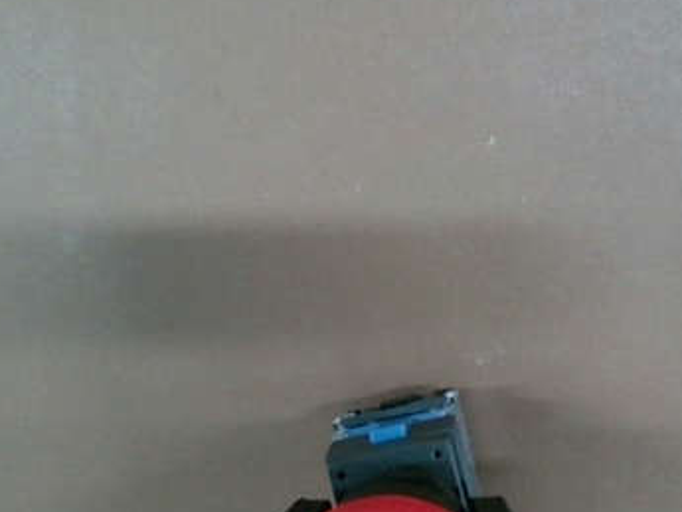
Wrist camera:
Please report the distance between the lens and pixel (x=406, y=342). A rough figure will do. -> Looks like 20 cm.
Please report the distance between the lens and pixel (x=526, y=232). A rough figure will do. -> Looks like 19 cm.
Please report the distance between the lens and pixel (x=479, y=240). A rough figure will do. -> Looks like 19 cm.
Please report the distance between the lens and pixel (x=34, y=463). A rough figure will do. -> Looks like 22 cm.
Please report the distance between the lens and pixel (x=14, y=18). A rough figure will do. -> Looks like 20 cm.
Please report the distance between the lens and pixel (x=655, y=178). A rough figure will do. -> Looks like 18 cm.
